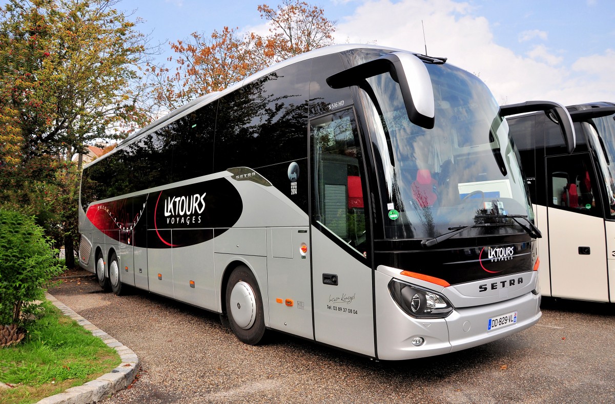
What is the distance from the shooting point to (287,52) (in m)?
25.2

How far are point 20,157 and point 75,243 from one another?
14.4 ft

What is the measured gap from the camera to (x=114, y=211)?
11305mm

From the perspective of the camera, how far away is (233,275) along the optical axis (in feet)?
21.6

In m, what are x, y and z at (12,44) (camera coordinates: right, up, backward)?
(-9.40, 5.02, -14.84)

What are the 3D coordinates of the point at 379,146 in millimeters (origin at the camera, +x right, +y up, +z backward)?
(669, 519, -4324)

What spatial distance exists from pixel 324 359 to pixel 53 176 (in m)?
13.1

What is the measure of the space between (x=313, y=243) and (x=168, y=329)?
3.69 meters

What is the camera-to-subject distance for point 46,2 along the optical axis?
15.9m

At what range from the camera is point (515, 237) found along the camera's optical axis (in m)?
4.81

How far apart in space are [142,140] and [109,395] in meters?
6.69

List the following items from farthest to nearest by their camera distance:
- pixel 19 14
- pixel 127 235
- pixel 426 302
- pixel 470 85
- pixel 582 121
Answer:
pixel 19 14
pixel 127 235
pixel 582 121
pixel 470 85
pixel 426 302

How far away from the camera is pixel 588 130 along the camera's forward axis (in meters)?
7.23

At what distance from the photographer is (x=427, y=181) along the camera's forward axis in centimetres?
434

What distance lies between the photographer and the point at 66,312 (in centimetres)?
793

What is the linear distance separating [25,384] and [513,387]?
15.0 ft

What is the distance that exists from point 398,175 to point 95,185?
11.1 m

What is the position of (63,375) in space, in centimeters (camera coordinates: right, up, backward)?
(-238, -169, -454)

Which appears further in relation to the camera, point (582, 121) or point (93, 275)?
point (93, 275)

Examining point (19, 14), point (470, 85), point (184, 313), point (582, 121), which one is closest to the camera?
point (470, 85)

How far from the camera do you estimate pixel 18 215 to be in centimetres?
582

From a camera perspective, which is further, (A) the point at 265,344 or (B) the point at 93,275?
(B) the point at 93,275

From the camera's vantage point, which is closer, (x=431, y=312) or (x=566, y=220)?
(x=431, y=312)
